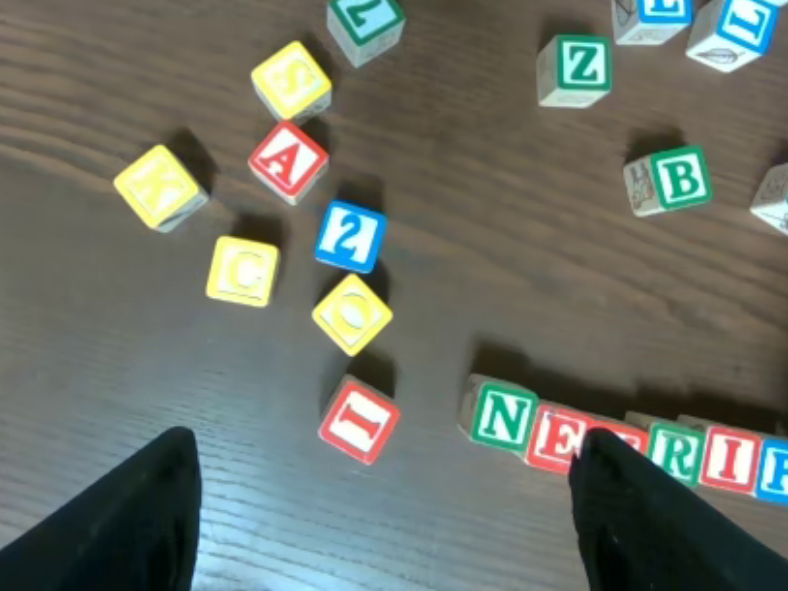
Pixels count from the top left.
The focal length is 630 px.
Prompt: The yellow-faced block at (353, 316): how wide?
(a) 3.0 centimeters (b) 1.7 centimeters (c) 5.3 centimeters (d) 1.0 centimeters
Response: (a)

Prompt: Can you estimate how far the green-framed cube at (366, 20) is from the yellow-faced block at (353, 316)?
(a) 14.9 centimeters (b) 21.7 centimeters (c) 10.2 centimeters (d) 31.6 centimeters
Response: (a)

